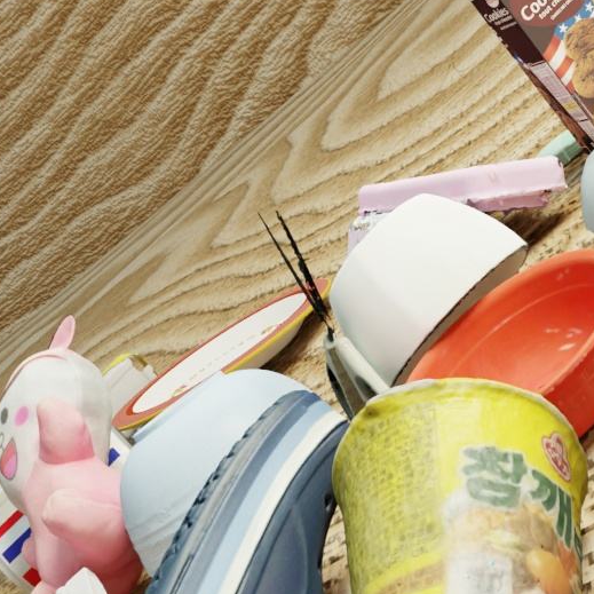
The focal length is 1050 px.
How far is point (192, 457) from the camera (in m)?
0.601
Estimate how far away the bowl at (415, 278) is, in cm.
59.5
